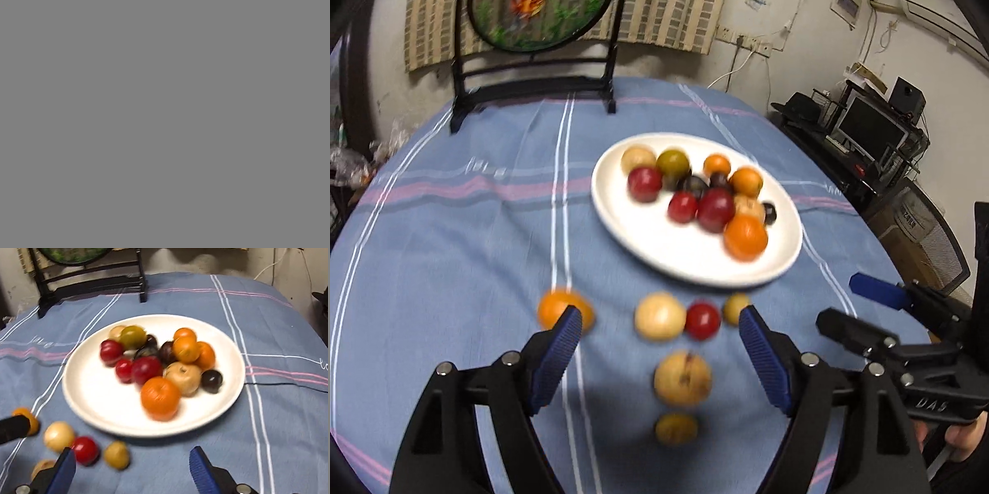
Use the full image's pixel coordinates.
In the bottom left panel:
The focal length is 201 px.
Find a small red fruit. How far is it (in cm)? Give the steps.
Location: (85, 449)
Edges: (81, 436), (91, 464)
Apparent size = sqrt((91 - 81)^2 + (464 - 436)^2) = 30 px
True size ≈ 3.2 cm
Distance from the camera = focal length * true size / apparent size = 201 * 3.2 / 30 = 21.4 cm
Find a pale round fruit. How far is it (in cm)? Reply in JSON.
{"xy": [58, 435], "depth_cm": 21.0}
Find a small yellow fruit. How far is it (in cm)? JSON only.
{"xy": [116, 455], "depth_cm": 19.5}
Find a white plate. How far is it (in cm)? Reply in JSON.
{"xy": [103, 408], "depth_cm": 25.9}
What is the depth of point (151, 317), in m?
0.353
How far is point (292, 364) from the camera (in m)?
0.250
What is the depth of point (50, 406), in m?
0.287
